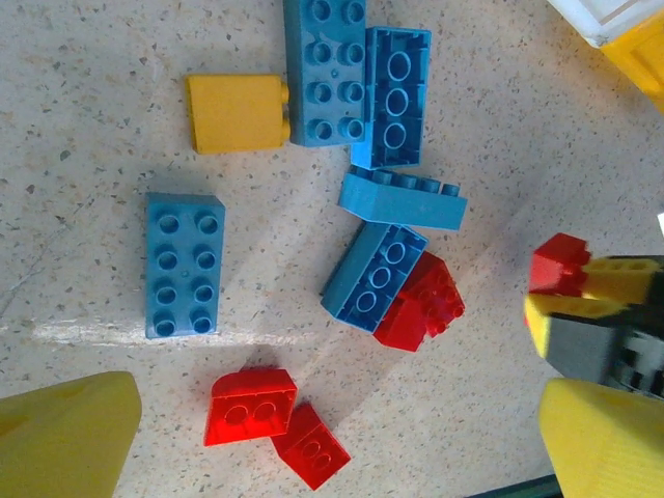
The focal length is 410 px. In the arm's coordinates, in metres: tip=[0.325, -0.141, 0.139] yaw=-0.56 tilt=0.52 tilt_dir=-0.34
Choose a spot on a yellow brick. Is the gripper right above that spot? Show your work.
Yellow brick: pixel (236, 109)
Going straight down, the gripper lands at: (222, 248)
Offset right in the picture ≈ 0.012 m
Offset up in the picture ≈ 0.060 m
Picture right, in the arm's axes = (cos(yaw), sin(yaw)) = (cos(-0.56), sin(-0.56)) = (0.847, -0.531)
Picture up, in the arm's axes = (-sin(yaw), cos(yaw)) = (0.531, 0.847)
Move = offset right × picture right + offset up × picture up = 0.012 × (0.847, -0.531) + 0.060 × (0.531, 0.847) = (0.042, 0.044) m
New position = tip + move = (0.325, -0.141) + (0.042, 0.044) = (0.367, -0.097) m
Distance to move = √(0.042² + 0.044²) = 0.061 m
Lined up (within 0.02 m)? 0.061 ≥ 0.02, so no
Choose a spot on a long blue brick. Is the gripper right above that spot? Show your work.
Long blue brick: pixel (326, 52)
Going straight down, the gripper lands at: (222, 248)
Offset right in the picture ≈ 0.051 m
Offset up in the picture ≈ 0.082 m
Picture right, in the arm's axes = (cos(yaw), sin(yaw)) = (cos(-0.56), sin(-0.56)) = (0.847, -0.531)
Picture up, in the arm's axes = (-sin(yaw), cos(yaw)) = (0.531, 0.847)
Move = offset right × picture right + offset up × picture up = 0.051 × (0.847, -0.531) + 0.082 × (0.531, 0.847) = (0.087, 0.042) m
New position = tip + move = (0.325, -0.141) + (0.087, 0.042) = (0.412, -0.099) m
Distance to move = √(0.087² + 0.042²) = 0.097 m
Lined up (within 0.02 m)? 0.097 ≥ 0.02, so no
